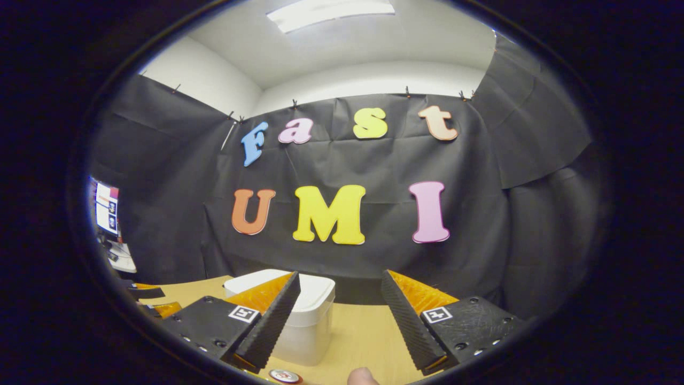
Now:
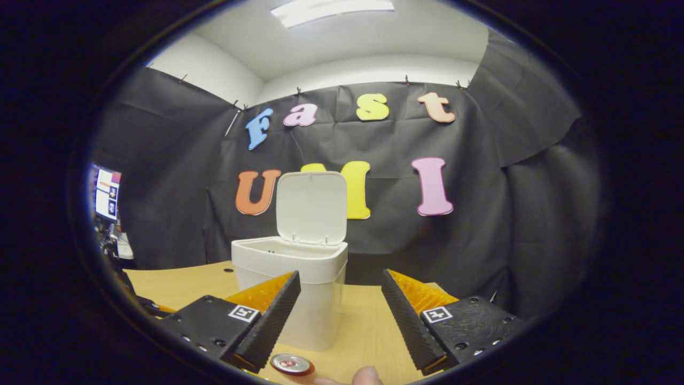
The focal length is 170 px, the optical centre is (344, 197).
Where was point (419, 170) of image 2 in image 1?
[416, 196]
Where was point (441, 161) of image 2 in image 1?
[440, 185]
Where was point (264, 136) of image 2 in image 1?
[259, 152]
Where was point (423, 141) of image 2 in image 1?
[423, 162]
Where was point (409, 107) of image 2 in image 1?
[409, 123]
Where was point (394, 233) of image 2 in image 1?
[388, 259]
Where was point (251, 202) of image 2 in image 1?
[247, 222]
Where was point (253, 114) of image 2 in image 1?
[248, 127]
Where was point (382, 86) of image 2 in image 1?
[381, 99]
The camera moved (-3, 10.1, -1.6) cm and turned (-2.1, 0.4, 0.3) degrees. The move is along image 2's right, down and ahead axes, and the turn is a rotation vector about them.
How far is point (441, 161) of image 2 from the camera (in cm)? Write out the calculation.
Match in image 1: (440, 185)
Lens distortion: too large to triangulate
Depth ≈ 69.1 cm
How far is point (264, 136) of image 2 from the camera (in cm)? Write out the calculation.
Match in image 1: (259, 152)
Lens distortion: too large to triangulate
Depth ≈ 100.5 cm
